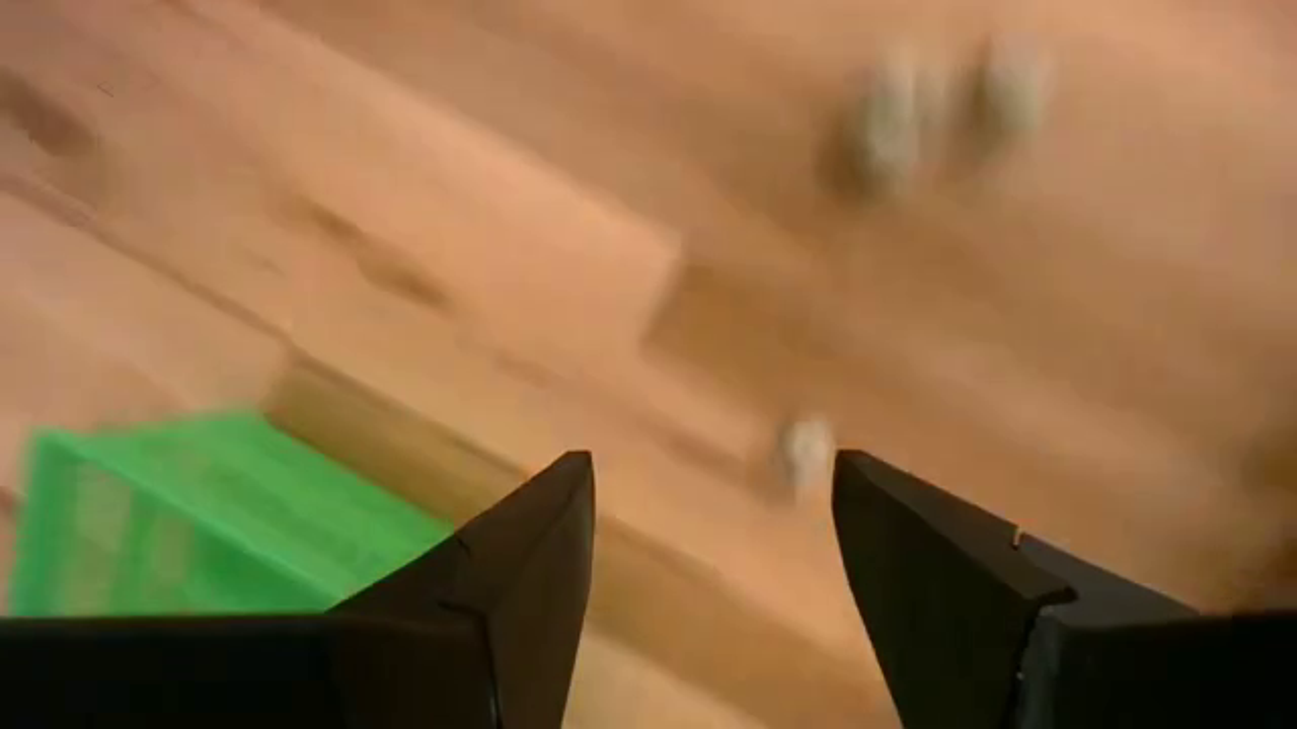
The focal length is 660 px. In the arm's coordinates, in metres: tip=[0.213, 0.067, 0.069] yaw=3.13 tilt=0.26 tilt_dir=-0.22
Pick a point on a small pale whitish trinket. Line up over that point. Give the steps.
Small pale whitish trinket: at (807, 446)
Going straight down, the gripper lands at: (770, 350)
Offset right in the picture ≈ 0.012 m
Offset up in the picture ≈ -0.028 m
Picture right, in the arm's axes = (cos(yaw), sin(yaw)) = (cos(3.13), sin(3.13)) = (-1.000, 0.012)
Picture up, in the arm's axes = (-sin(yaw), cos(yaw)) = (-0.012, -1.000)
Move = offset right × picture right + offset up × picture up = 0.012 × (-1.000, 0.012) + (-0.028) × (-0.012, -1.000) = (-0.012, 0.028) m
New position = tip + move = (0.213, 0.067) + (-0.012, 0.028) = (0.201, 0.095) m
Length of the move = √((-0.012)² + 0.028²) = 0.030 m
Already lined up (within 0.02 m)? 0.030 ≥ 0.02, so no
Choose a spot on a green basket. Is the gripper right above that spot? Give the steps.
Green basket: at (195, 517)
Going straight down, the gripper lands at: (770, 350)
Offset right in the picture ≈ -0.137 m
Offset up in the picture ≈ -0.037 m
Picture right, in the arm's axes = (cos(yaw), sin(yaw)) = (cos(3.13), sin(3.13)) = (-1.000, 0.012)
Picture up, in the arm's axes = (-sin(yaw), cos(yaw)) = (-0.012, -1.000)
Move = offset right × picture right + offset up × picture up = -0.137 × (-1.000, 0.012) + (-0.037) × (-0.012, -1.000) = (0.137, 0.035) m
New position = tip + move = (0.213, 0.067) + (0.137, 0.035) = (0.350, 0.102) m
Length of the move = √(0.137² + 0.035²) = 0.141 m
Lined up (within 0.02 m)? 0.141 ≥ 0.02, so no
